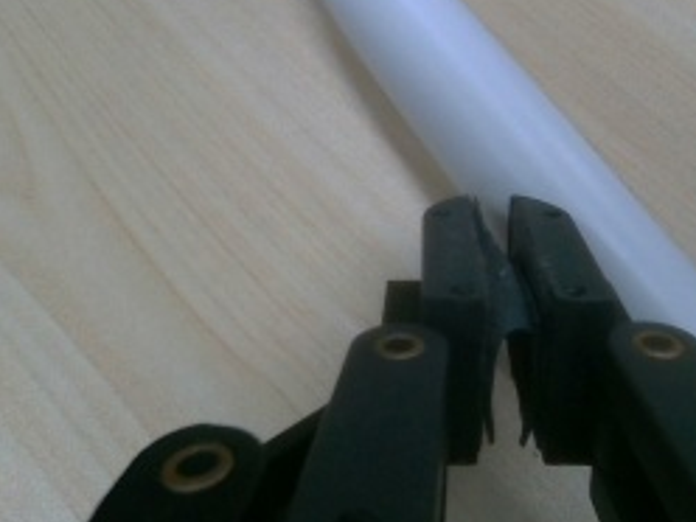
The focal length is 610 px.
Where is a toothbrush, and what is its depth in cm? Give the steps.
Pixel: (458, 79)
Edge pixels: (489, 212), (578, 134)
Apparent span = sqrt((578 - 489)**2 + (212 - 134)**2) = 118 px
Real span ~ 2.0 cm
Depth = focal length * real span / apparent span = 610 * 2.0 / 118 = 10.3 cm
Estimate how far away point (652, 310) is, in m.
0.09
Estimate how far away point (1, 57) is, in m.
0.14
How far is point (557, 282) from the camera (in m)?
0.07
